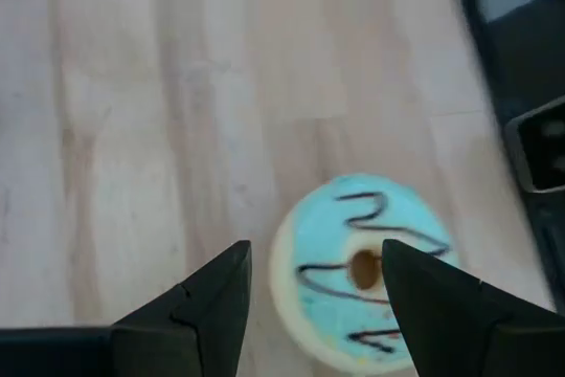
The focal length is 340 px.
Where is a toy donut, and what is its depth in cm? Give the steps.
Position in the image: (364, 274)
Endpoints: (317, 357), (396, 184)
Size in pixels = sqrt((396 - 317)**2 + (357 - 184)**2) = 190 px
Real size ~ 7.7 cm
Depth = focal length * real size / size in pixels = 340 * 7.7 / 190 = 13.8 cm
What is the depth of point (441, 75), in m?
0.194
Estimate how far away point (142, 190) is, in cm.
15.0
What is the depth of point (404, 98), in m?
0.186
